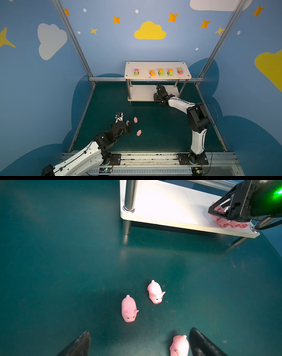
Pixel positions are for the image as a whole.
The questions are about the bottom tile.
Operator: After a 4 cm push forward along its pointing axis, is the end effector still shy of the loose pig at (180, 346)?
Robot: yep
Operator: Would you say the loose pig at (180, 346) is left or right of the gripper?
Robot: right
